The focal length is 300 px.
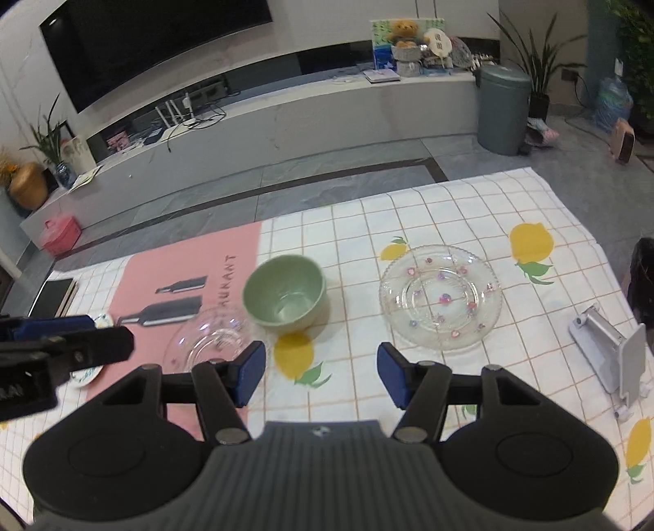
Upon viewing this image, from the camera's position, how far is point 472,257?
0.383 meters

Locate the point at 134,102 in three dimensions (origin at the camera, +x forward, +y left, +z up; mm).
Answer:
(1314, 1082, 997)

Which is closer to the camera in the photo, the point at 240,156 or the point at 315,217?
the point at 315,217

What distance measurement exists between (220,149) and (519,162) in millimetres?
1455

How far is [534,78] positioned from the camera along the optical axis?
43.35 inches

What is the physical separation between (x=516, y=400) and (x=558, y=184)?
144.2 cm

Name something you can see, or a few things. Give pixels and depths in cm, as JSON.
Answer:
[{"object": "tablecloth", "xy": [449, 213], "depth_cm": 44.8}]

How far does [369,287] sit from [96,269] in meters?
0.601

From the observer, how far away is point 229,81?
4.486ft

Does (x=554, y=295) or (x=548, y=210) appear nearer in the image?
(x=554, y=295)

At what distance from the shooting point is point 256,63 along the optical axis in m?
1.310

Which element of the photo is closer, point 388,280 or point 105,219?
point 388,280

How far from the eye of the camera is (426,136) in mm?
1394

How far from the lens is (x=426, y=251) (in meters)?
0.403

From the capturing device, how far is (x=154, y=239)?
1307 millimetres

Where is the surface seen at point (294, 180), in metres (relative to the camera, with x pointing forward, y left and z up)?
(1.349, 0.127, 0.431)

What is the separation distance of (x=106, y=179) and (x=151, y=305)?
1494mm

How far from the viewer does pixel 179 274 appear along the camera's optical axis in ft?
1.583
